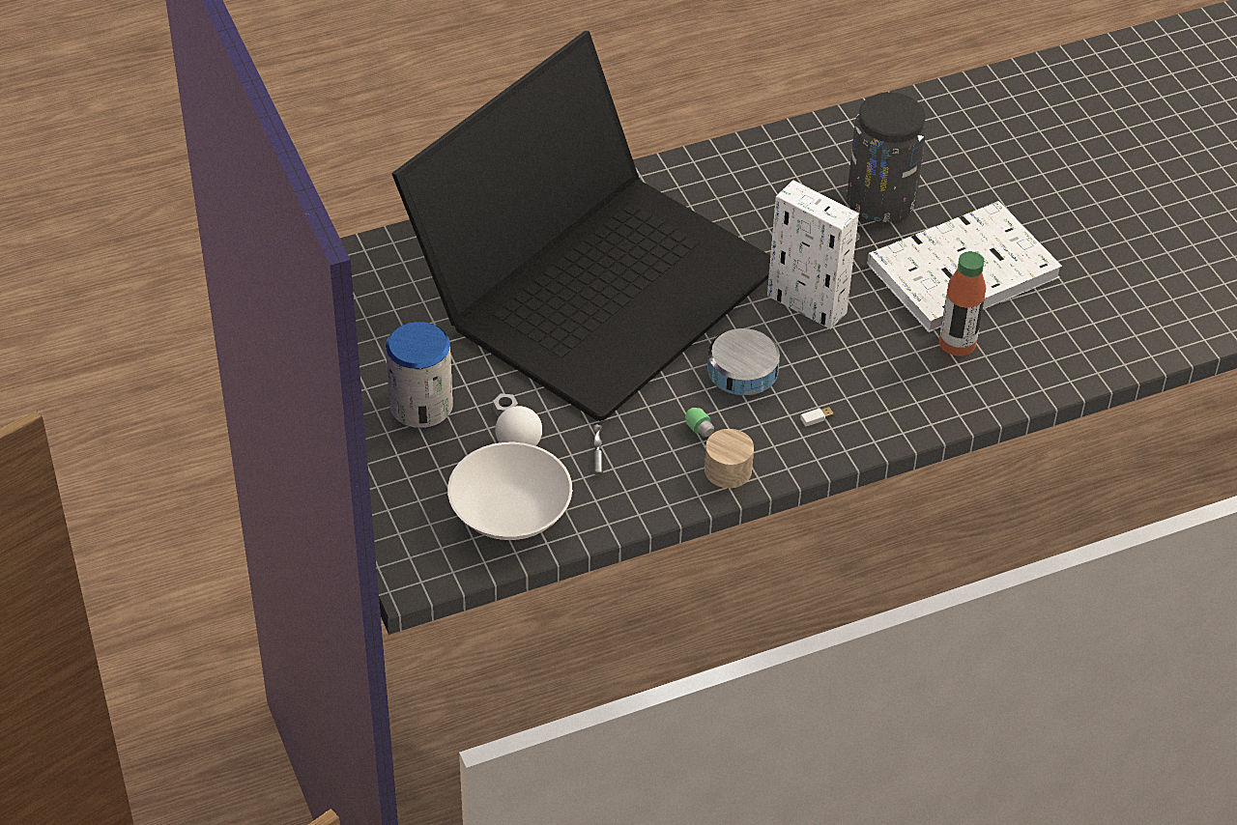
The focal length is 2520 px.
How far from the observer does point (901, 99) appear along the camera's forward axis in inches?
123.54

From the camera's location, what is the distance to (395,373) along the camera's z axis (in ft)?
9.492

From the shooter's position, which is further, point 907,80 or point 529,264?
point 907,80

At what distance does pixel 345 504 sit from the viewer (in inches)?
103.45

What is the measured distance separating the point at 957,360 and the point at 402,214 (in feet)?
5.632

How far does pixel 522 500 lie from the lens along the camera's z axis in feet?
9.437

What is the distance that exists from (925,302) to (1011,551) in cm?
105.0

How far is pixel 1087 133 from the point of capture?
3.326 m

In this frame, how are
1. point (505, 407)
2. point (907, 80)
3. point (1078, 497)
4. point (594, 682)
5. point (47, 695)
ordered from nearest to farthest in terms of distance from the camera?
point (505, 407)
point (47, 695)
point (594, 682)
point (1078, 497)
point (907, 80)

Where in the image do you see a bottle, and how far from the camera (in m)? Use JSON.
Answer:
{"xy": [963, 305], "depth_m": 2.986}

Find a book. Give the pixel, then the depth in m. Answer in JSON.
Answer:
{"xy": [937, 253], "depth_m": 3.138}

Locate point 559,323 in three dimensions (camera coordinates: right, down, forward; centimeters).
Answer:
(-7.2, -10.8, 305.6)

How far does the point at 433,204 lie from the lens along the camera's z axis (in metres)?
2.993

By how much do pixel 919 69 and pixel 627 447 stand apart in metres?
2.098

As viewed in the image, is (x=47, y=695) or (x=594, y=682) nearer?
(x=47, y=695)

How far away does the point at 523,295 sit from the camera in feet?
10.128

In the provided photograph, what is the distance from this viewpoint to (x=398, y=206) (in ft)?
14.929

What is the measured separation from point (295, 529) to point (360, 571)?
370mm

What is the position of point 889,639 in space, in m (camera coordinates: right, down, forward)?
(0.285, 0.238, 2.654)
